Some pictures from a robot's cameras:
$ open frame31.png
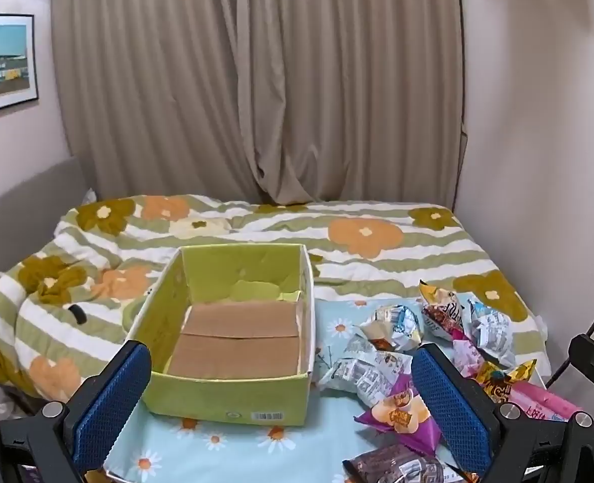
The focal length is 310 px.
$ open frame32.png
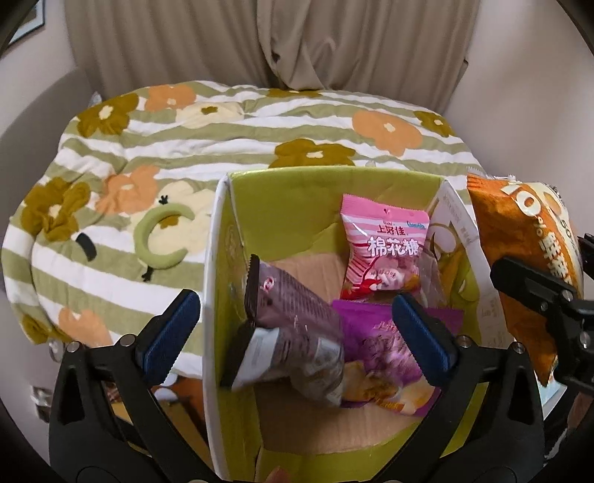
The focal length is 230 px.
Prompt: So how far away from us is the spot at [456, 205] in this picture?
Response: 21.9 cm

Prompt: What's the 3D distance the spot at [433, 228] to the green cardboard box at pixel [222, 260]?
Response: 25.1 cm

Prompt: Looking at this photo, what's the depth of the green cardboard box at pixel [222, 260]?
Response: 17.2 cm

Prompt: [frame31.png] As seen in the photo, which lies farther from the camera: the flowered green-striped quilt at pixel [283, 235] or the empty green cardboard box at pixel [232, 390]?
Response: the flowered green-striped quilt

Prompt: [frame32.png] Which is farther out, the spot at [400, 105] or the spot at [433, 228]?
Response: the spot at [400, 105]

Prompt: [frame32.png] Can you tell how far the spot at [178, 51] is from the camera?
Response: 79.6 cm

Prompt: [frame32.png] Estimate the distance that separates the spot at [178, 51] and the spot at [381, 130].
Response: 109.1 cm

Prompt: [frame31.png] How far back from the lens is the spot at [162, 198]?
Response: 150.2 cm

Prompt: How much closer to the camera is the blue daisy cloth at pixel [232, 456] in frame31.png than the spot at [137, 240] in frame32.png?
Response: 14.8 cm

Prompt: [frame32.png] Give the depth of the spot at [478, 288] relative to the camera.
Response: 18.5 cm

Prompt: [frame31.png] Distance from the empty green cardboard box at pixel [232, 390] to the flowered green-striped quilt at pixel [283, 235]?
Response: 95.7 cm

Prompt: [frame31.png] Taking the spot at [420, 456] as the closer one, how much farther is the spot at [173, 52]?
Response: 100.8 cm

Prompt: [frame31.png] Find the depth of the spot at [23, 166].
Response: 106.7 cm

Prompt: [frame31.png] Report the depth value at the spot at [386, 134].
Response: 155.9 cm

